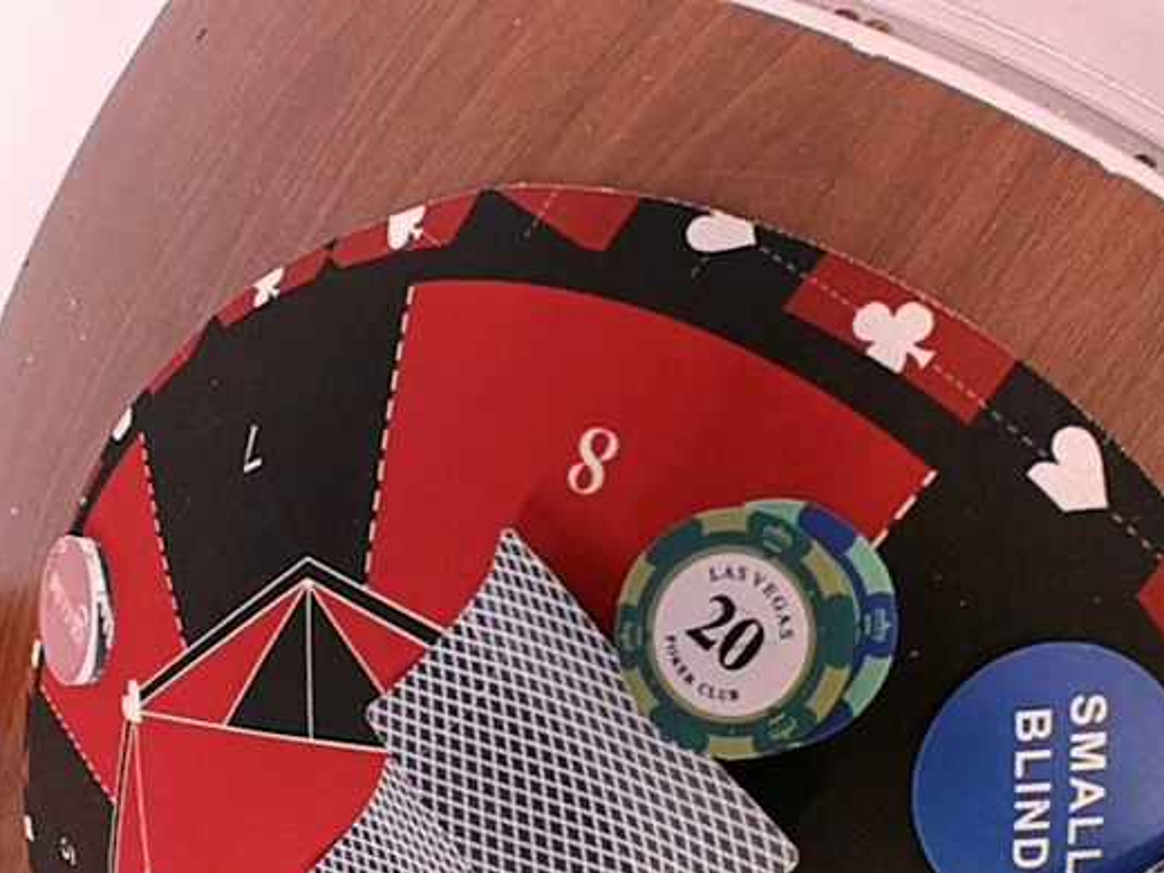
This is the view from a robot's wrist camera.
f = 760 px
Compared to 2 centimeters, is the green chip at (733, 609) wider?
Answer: yes
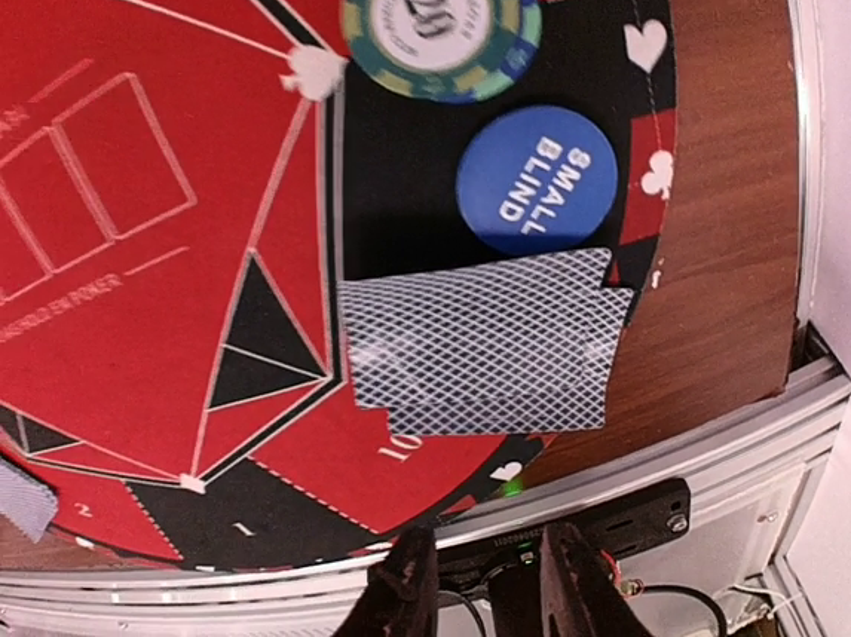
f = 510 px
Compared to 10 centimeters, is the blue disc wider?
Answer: no
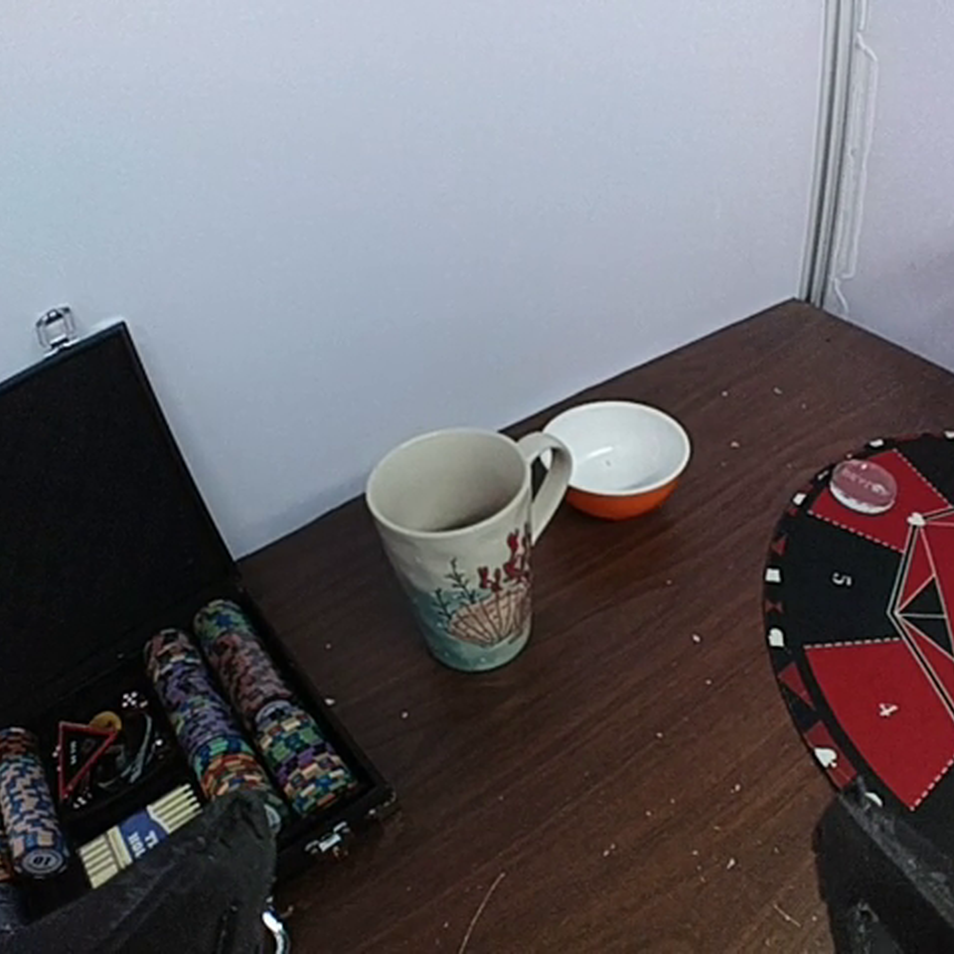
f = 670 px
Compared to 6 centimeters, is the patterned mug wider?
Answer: yes
